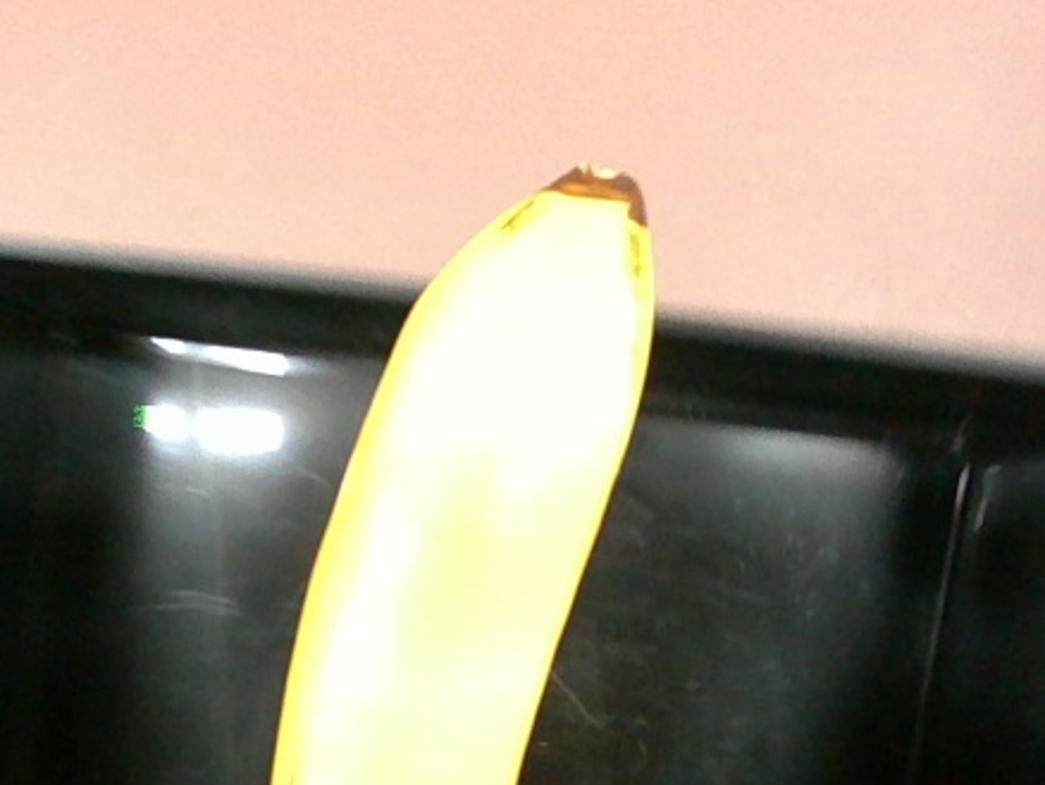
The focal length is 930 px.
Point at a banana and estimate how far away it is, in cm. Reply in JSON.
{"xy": [490, 449], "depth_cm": 12.0}
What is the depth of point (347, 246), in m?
0.301
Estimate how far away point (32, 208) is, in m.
0.312
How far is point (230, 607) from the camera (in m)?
0.317
